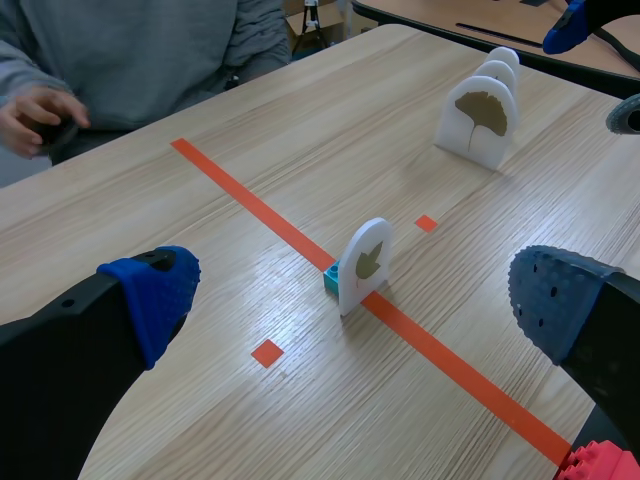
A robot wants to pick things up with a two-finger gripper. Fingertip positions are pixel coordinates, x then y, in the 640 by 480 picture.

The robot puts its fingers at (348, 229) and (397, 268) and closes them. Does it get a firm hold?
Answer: Yes

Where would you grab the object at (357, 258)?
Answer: [[329, 282], [397, 230]]

